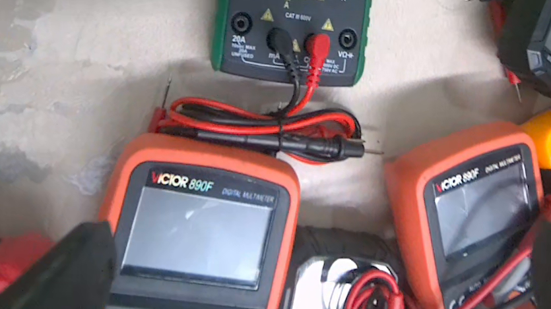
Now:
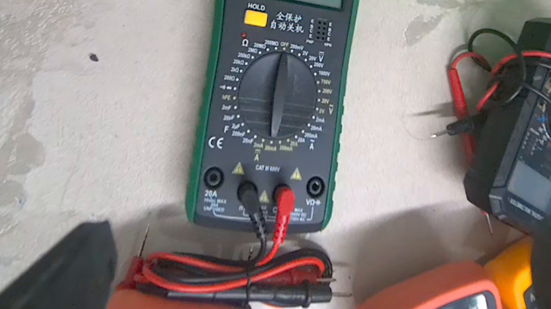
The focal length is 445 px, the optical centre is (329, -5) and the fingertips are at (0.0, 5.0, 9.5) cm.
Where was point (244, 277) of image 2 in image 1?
[275, 124]
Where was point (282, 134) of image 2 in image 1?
out of view
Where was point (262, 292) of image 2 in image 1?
[295, 141]
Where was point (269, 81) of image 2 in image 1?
out of view
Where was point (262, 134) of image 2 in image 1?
out of view
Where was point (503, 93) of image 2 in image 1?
out of view
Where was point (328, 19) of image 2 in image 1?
out of view
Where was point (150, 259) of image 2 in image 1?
[175, 104]
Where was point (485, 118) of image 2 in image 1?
out of view
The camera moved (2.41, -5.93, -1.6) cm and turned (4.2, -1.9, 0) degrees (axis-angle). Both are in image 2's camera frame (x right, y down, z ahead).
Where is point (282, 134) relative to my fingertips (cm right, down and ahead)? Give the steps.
Match in image 1: out of view, so can't triangulate
Depth by eye ≈ 24.0 cm
Right of the camera ≈ -2.5 cm
Down from the camera ≈ 7.1 cm
From the fingertips = (right, down, depth) - fingertips = (-2.5, 7.1, 24.0) - (0.0, 5.0, 9.5) = (-2.5, 2.1, 14.5) cm
Between the fingers? no
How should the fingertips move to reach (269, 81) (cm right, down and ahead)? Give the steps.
Match in image 1: out of view, so can't triangulate
Depth by eye ≈ 24.3 cm
Right of the camera ≈ -3.3 cm
Down from the camera ≈ 4.4 cm
From the fingertips = (right, down, depth) - fingertips = (-3.3, 4.4, 24.3) - (0.0, 5.0, 9.5) = (-3.3, -0.6, 14.8) cm
Between the fingers? no
